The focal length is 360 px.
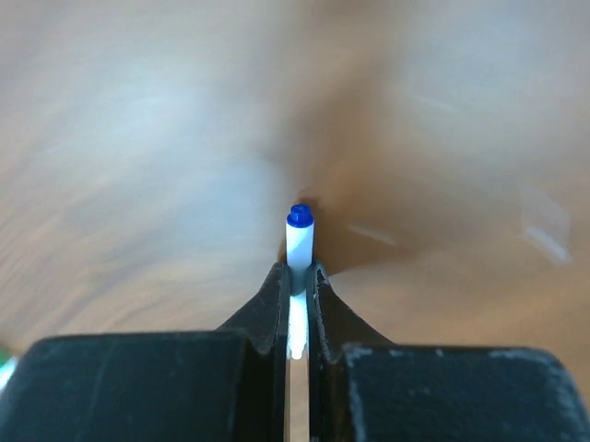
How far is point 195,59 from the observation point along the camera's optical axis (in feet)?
0.349

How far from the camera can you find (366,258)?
14.0 cm

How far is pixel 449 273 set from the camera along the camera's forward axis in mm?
139

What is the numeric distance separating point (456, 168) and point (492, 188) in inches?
0.56

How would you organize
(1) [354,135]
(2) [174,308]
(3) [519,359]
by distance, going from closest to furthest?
(3) [519,359] → (1) [354,135] → (2) [174,308]

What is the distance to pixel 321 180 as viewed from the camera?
0.405 feet

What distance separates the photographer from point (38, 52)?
4.36 inches

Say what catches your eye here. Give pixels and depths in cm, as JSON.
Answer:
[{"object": "pen", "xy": [300, 242], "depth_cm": 13.0}]

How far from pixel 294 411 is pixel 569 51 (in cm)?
20.4

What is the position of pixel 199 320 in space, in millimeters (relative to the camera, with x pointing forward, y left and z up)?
(172, 49, -45)

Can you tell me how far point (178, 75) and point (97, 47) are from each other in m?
0.025

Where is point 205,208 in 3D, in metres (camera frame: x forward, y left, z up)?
(0.136, 0.036, 0.007)

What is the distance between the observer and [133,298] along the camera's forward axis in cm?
16.9

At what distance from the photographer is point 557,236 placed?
125 millimetres

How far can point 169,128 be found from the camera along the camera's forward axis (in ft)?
0.392

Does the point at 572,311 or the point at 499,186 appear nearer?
the point at 499,186

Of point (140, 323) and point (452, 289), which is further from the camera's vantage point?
point (140, 323)

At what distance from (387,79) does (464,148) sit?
0.107 feet
